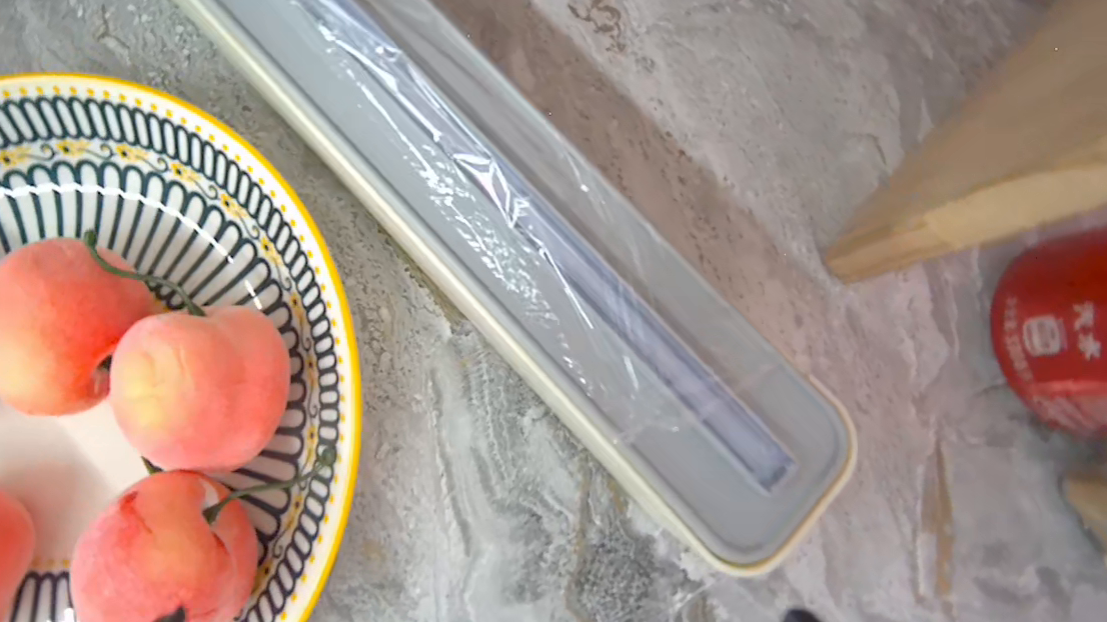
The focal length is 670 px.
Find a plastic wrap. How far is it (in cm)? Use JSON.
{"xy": [717, 432], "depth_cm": 17.4}
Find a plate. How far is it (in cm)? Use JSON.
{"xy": [16, 161], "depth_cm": 23.4}
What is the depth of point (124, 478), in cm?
23.1
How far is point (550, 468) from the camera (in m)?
0.23
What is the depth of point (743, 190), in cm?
25.3
